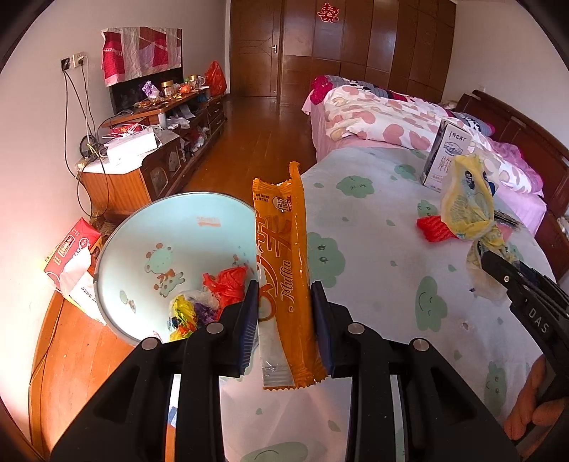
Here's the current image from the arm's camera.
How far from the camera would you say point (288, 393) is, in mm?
142

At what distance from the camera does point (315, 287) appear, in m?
0.11

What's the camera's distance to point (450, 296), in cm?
18

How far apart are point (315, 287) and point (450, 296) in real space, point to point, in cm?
18

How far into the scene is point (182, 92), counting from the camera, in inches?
43

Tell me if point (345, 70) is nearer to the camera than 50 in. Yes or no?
no

